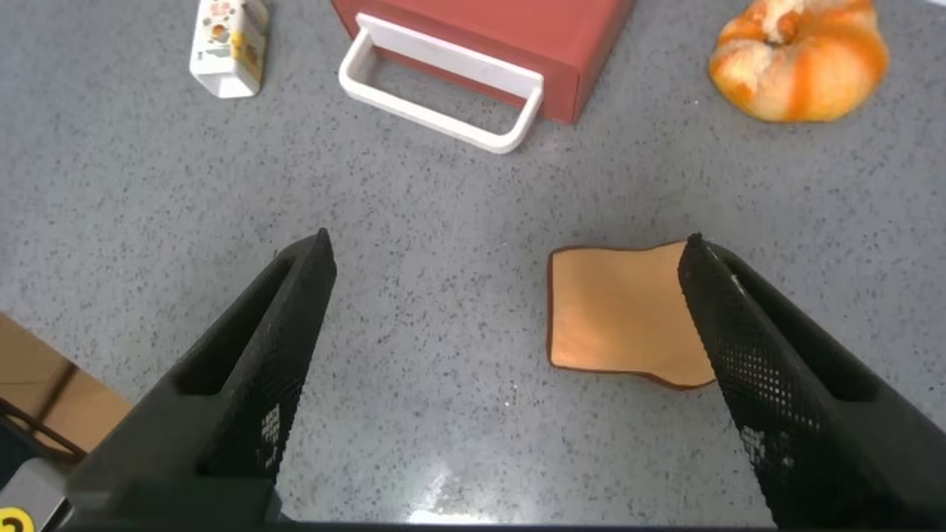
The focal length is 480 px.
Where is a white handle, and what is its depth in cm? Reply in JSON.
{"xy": [386, 36], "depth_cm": 35.7}
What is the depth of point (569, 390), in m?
0.33
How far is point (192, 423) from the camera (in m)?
0.07
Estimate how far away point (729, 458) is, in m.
0.31
